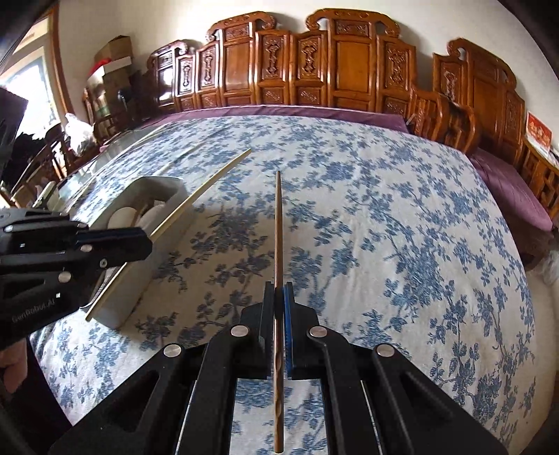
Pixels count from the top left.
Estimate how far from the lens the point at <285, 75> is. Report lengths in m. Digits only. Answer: 0.974
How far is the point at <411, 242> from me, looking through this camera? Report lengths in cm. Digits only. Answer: 22.5
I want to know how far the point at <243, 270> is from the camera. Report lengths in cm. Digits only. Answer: 21.9
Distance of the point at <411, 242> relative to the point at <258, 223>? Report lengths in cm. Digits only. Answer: 18.9
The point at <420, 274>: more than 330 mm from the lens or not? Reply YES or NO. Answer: NO
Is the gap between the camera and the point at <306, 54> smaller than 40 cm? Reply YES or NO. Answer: NO
